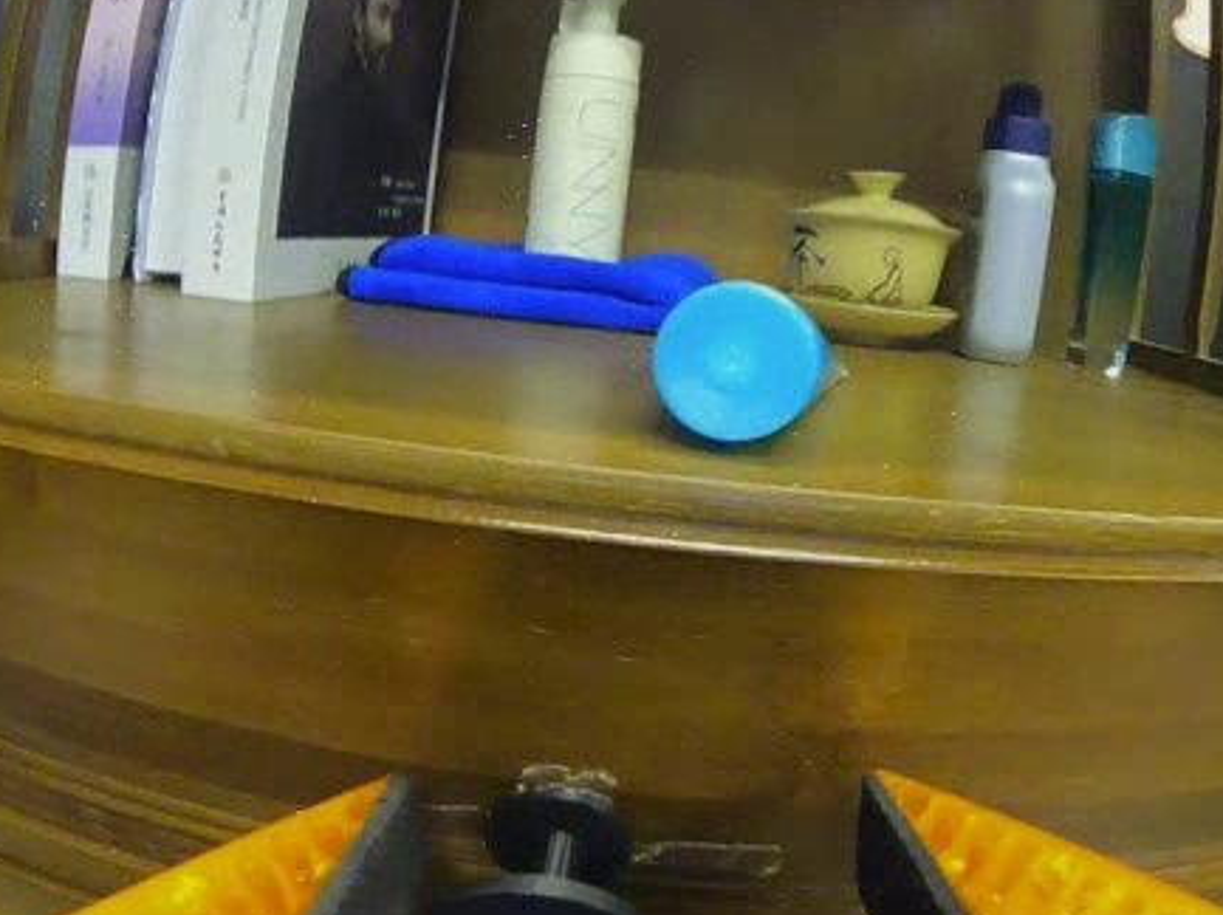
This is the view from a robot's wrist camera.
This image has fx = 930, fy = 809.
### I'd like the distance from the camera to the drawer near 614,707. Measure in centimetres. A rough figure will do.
15 centimetres

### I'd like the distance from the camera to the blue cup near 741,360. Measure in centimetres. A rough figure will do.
17 centimetres

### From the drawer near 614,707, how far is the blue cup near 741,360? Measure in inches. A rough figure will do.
3 inches

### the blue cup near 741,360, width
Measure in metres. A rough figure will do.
0.03 metres

